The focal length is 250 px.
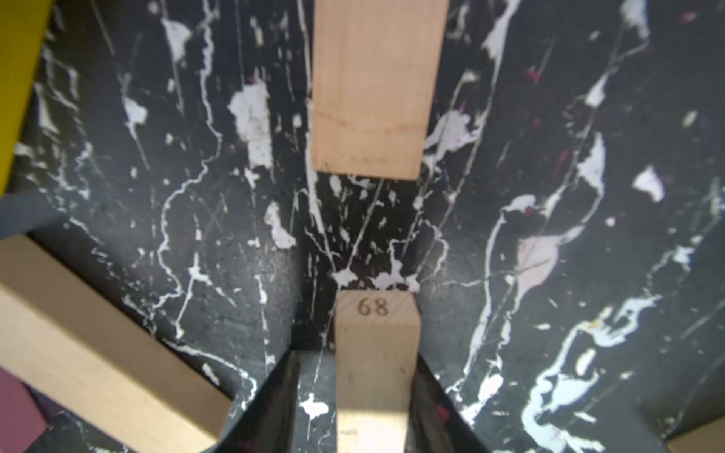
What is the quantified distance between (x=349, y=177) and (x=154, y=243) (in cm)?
6.4

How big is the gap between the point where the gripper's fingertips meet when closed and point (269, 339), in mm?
33

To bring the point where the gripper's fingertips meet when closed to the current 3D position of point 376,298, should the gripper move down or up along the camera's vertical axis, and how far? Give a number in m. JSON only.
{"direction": "up", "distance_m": 0.028}

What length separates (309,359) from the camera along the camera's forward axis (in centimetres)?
9.6

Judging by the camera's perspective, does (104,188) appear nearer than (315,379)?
Yes

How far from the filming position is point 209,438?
0.092 metres

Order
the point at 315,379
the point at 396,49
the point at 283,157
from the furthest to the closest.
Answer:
the point at 315,379 > the point at 283,157 > the point at 396,49

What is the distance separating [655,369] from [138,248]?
0.621 feet

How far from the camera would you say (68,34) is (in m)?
0.060

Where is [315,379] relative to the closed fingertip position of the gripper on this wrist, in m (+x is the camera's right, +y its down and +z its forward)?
(-0.016, 0.007, 0.004)

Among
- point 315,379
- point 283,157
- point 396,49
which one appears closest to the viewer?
point 396,49

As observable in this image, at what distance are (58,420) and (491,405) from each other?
18.7 centimetres

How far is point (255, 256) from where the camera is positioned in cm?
8.1

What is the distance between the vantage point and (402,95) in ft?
0.168

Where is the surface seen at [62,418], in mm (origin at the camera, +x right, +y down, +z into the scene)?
(-128, 80, 110)

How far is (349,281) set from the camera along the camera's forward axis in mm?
83

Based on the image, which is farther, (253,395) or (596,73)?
(253,395)

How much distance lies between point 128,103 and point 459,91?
85 millimetres

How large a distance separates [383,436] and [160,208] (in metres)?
0.099

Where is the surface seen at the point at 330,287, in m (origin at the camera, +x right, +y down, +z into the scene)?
(-0.008, 0.020, 0.084)

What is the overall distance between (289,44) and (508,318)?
10.3 cm

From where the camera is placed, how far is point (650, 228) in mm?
76

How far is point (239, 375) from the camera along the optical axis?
10.0cm

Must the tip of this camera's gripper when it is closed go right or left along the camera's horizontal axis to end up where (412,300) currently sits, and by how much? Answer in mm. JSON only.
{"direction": "right", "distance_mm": 18}

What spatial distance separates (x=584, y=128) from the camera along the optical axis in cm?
6.6

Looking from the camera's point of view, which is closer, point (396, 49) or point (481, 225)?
point (396, 49)

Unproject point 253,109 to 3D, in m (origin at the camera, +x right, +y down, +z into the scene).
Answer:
(-0.026, -0.027, 0.066)
